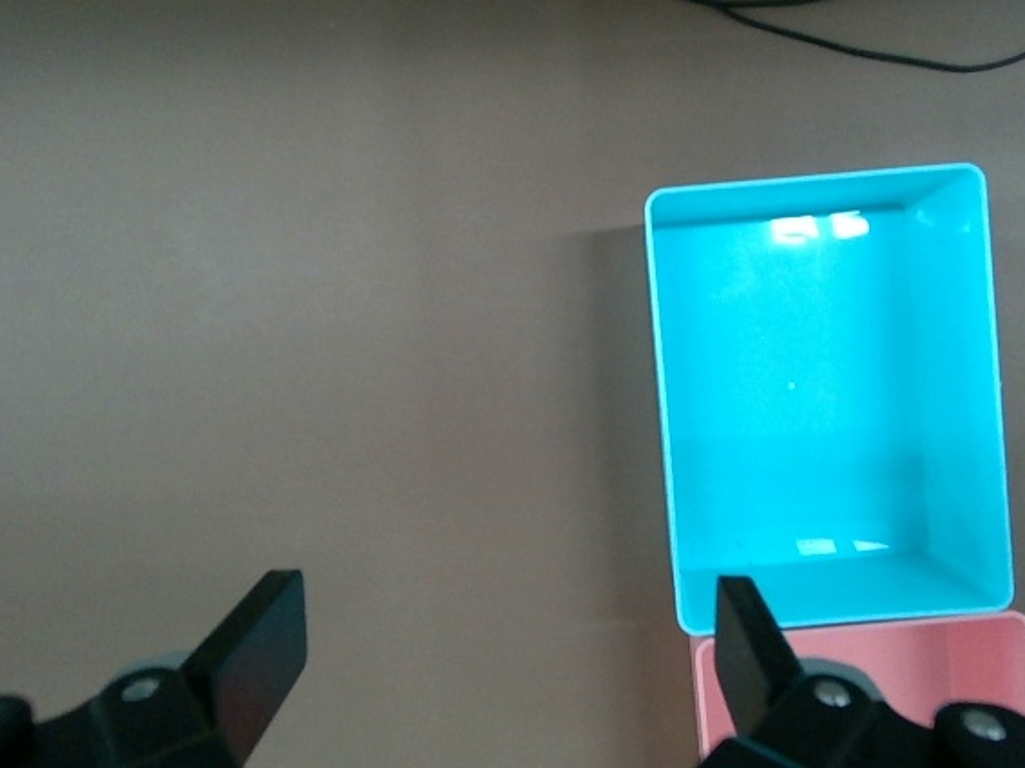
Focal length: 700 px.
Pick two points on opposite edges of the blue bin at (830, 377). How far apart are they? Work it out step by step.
Actual size ≈ 24.8 cm
Opposite edges: (662, 412), (998, 386)
Apparent size = √((998 − 662)² + (412 − 386)²) = 337 px
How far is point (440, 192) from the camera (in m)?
0.595
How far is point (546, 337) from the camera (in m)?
0.594
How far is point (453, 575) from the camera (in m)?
0.597
